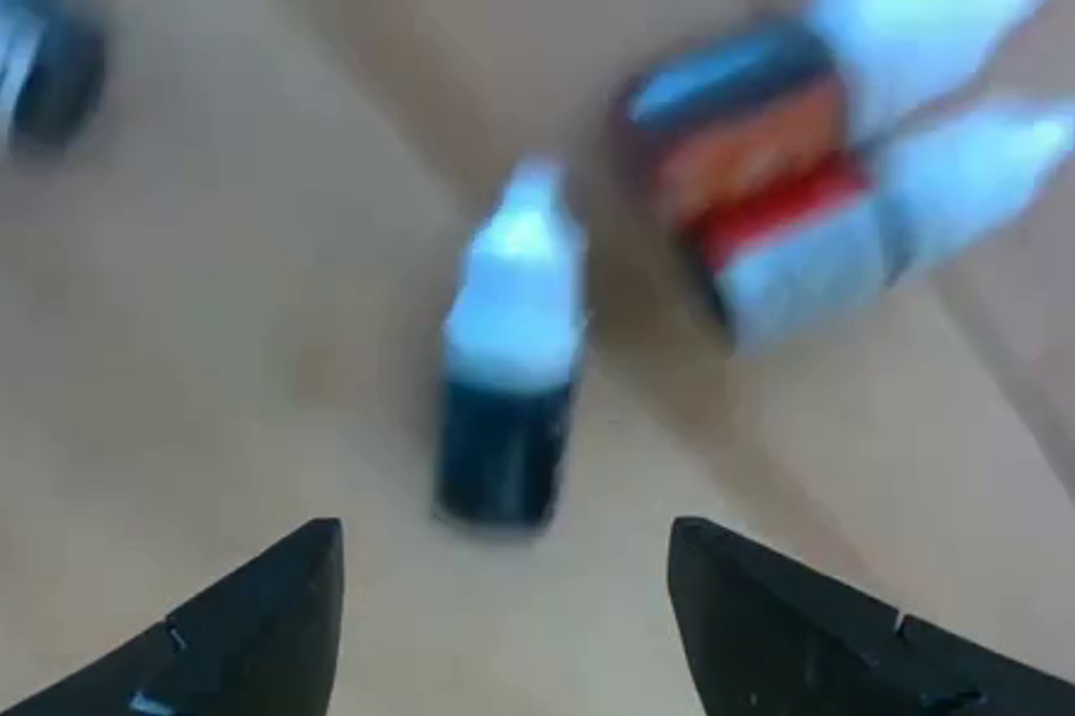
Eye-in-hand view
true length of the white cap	3 centimeters
